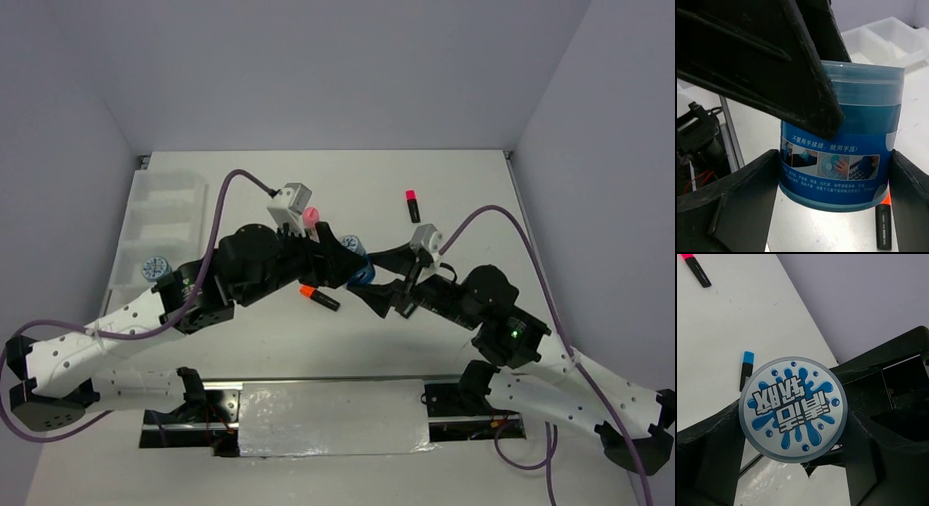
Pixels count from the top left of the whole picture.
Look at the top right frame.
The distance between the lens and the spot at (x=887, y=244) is 403 mm.
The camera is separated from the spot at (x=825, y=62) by 111 mm.
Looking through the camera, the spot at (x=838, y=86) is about 112 mm away.
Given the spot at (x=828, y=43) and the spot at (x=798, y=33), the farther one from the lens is the spot at (x=828, y=43).
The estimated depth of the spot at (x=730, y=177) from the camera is 108 mm.
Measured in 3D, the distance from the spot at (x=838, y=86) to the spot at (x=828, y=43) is 67 mm.
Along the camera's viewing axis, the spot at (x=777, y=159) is 143 mm out.
